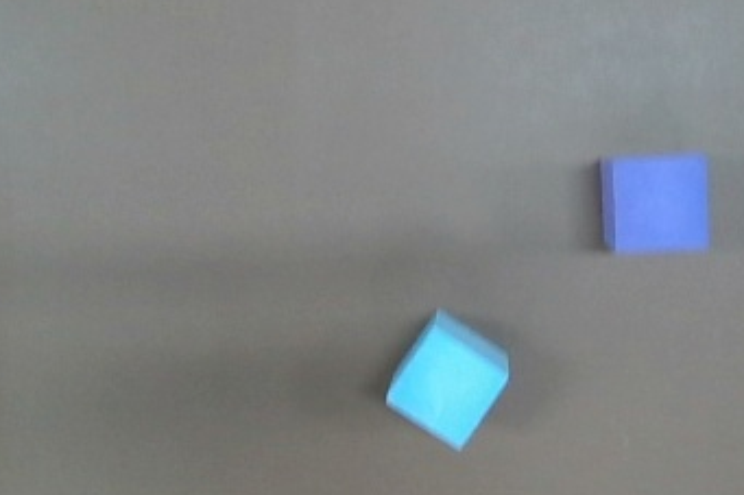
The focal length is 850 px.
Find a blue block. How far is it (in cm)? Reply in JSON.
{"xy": [655, 195], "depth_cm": 53.4}
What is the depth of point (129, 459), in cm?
62.5
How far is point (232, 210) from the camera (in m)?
0.602
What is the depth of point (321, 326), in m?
0.610
